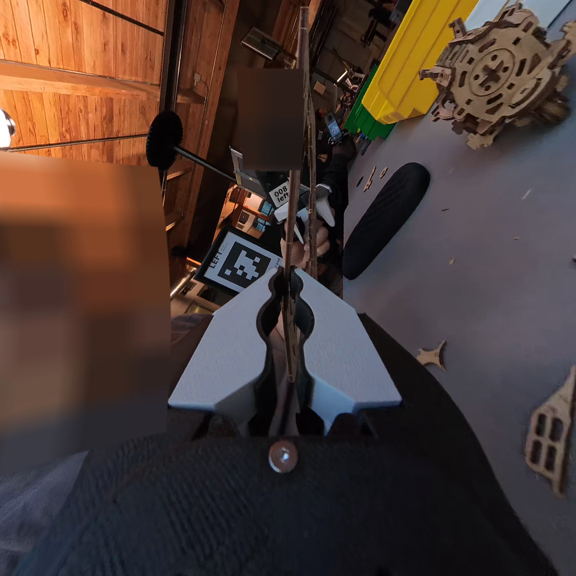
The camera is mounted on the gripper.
Q: Camera-to-surface at (28, 73) range? A rough figure will do.
A: 1.96 meters
Q: Which is nearer to the camera, would you say: the surface at (140, 156) or the surface at (506, 284)?
A: The surface at (506, 284)
Q: Which of the surface at (522, 66) or the surface at (564, 6) is the shorter distance from the camera?
A: The surface at (522, 66)
Q: Say the depth of the surface at (547, 483). A rough figure will do.
A: 0.09 meters
